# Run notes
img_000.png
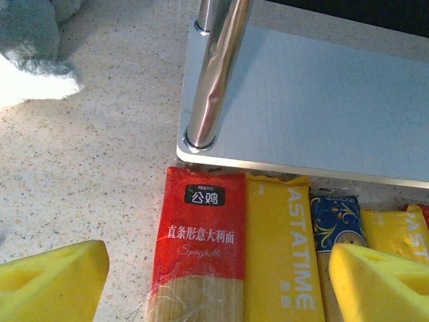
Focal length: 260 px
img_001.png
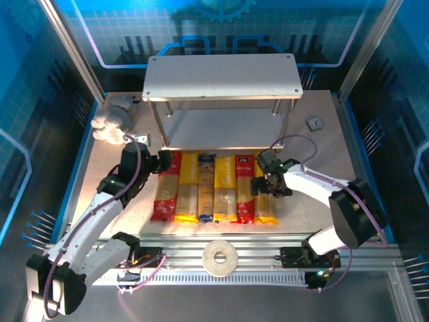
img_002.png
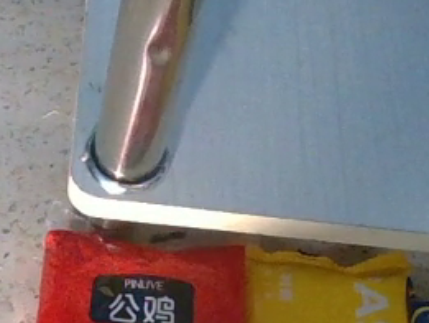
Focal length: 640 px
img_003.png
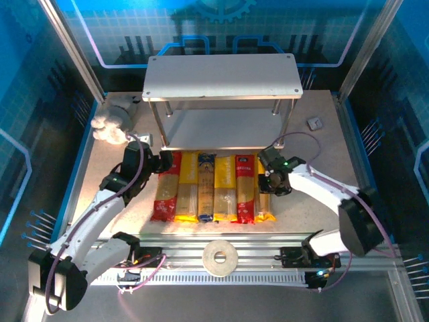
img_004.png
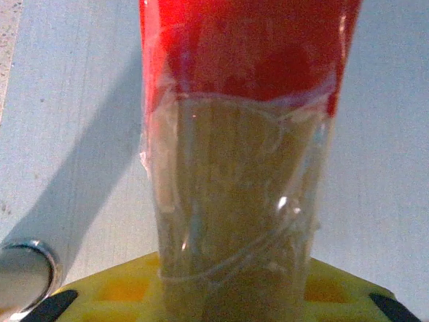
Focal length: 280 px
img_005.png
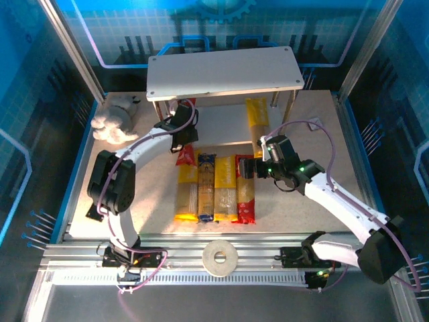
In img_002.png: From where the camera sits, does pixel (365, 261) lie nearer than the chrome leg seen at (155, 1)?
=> no
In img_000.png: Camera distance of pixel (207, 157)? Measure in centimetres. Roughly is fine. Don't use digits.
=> twenty-four centimetres
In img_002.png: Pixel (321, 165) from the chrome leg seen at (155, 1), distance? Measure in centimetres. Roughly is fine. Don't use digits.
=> eleven centimetres
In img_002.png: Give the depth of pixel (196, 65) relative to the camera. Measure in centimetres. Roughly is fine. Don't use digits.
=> twenty-six centimetres
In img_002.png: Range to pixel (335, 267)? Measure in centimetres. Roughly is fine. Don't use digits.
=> twenty-eight centimetres
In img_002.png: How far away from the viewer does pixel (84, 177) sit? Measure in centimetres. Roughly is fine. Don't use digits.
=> twenty-three centimetres
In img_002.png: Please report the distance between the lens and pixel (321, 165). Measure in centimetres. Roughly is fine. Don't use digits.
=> twenty-five centimetres
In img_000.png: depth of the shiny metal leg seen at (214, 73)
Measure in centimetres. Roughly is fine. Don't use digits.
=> seventeen centimetres
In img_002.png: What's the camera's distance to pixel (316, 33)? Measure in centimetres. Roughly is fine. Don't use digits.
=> twenty-nine centimetres
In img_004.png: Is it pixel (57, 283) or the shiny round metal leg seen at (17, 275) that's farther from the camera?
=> pixel (57, 283)
